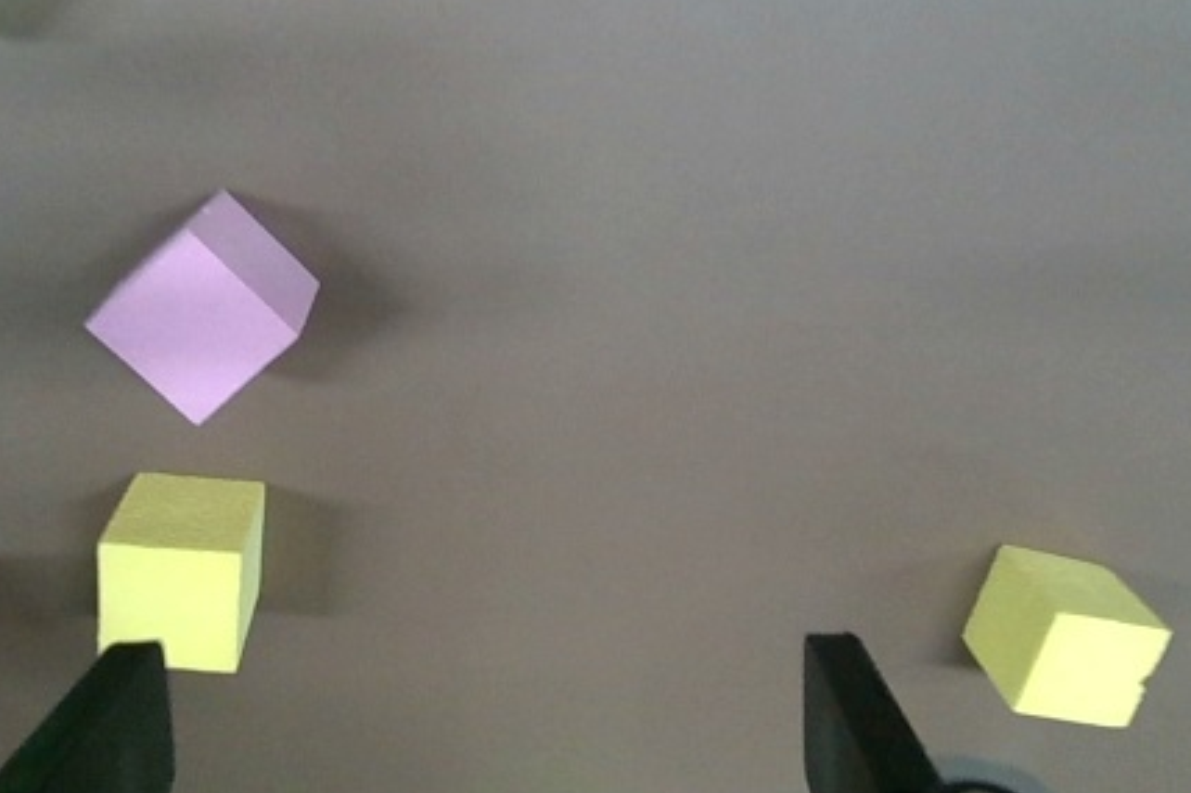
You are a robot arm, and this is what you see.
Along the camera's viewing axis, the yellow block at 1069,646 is 20 in out.
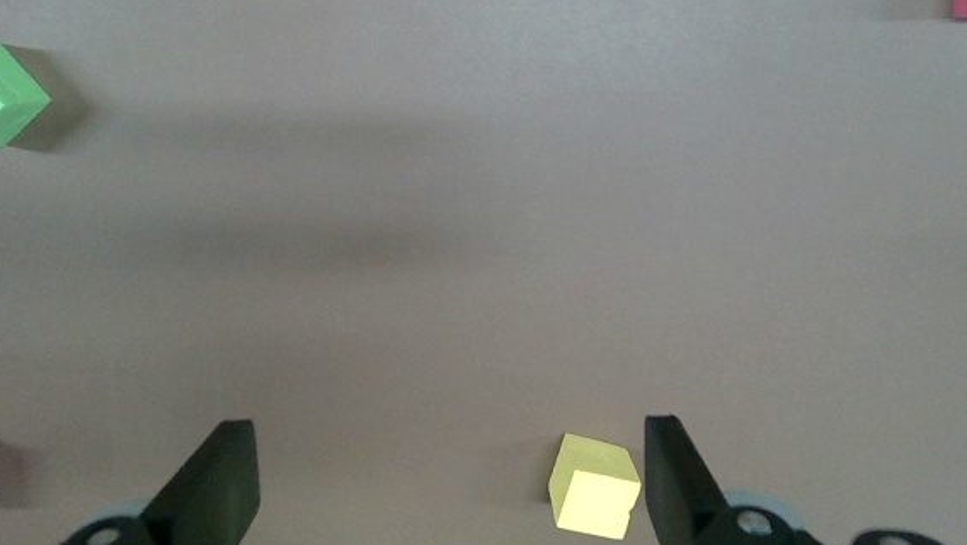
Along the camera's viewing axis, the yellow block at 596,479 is 23 in out.
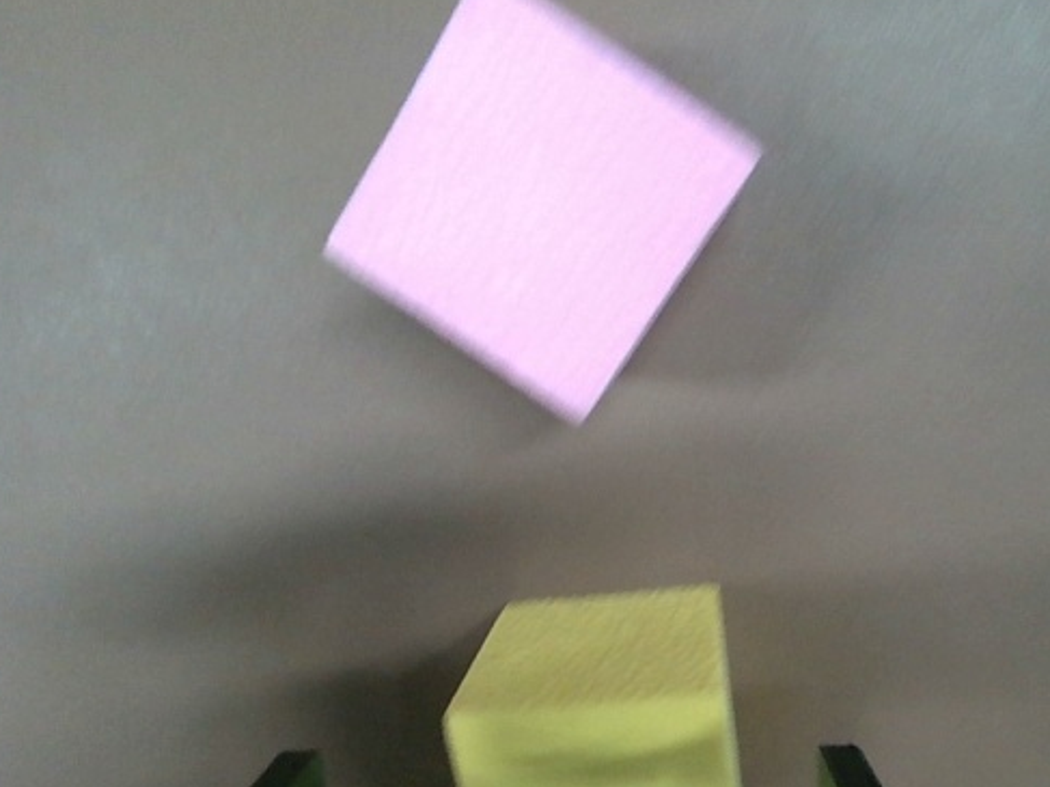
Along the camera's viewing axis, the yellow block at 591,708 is 6 in out.
